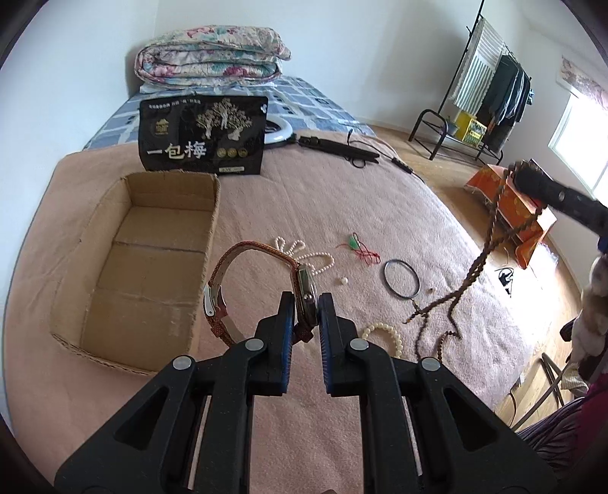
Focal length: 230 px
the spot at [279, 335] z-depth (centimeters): 8.6
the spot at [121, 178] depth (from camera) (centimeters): 26.3
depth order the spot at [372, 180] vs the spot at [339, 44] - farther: spot at [339, 44]
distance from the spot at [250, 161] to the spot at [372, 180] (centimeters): 27.9
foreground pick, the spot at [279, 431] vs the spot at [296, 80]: spot at [279, 431]
